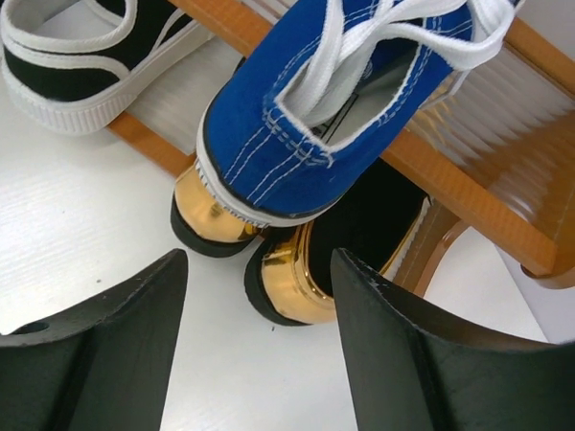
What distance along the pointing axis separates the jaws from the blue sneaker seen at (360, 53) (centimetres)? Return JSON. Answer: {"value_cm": 3.8}
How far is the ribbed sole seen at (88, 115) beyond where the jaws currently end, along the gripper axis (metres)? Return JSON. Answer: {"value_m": 0.138}
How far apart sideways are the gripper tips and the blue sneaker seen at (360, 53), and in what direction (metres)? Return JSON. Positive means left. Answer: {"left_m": -0.035}
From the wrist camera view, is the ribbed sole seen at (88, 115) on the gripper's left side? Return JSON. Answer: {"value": true}
